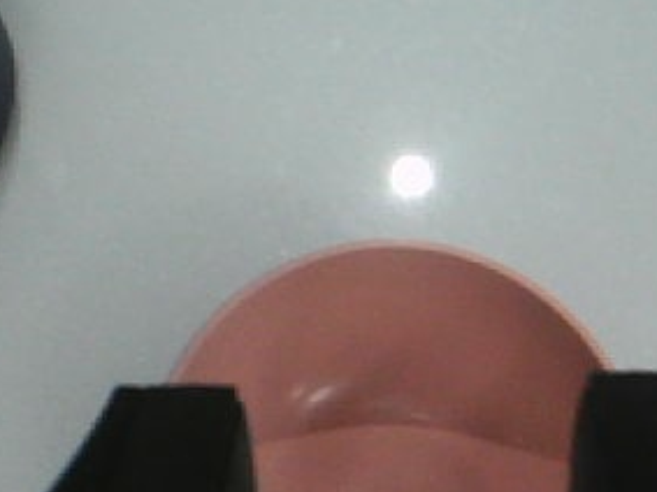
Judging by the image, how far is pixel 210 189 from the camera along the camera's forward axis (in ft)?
1.391

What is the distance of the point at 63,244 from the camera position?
1.363 feet

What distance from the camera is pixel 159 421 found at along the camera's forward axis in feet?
0.342

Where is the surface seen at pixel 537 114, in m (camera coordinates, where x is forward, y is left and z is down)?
(0.435, -0.081, -0.050)

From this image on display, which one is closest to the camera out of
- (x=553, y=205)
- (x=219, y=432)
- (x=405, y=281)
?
(x=219, y=432)

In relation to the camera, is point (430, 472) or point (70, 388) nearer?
point (430, 472)

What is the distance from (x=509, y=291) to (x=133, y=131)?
0.170 metres

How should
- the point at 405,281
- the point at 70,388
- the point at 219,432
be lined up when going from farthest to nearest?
the point at 70,388 → the point at 405,281 → the point at 219,432

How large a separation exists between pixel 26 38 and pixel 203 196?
10.6 centimetres

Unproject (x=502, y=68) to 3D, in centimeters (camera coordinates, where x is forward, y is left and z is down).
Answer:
(44.6, -6.9, -7.0)

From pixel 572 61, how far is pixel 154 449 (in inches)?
14.75

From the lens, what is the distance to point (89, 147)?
43.5cm

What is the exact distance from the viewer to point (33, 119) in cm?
44.2

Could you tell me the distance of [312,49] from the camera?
45.4 cm

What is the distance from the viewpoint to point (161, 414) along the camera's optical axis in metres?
0.105

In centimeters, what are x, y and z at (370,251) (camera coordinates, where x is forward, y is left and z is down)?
(34.5, -1.3, 0.2)

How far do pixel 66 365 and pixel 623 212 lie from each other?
0.203 m

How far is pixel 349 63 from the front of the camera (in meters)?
0.450

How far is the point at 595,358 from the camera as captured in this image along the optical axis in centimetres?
32.9

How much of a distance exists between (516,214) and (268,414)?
0.396ft

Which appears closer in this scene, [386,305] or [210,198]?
[386,305]

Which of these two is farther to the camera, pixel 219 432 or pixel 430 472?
pixel 430 472

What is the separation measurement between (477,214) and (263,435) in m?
0.116
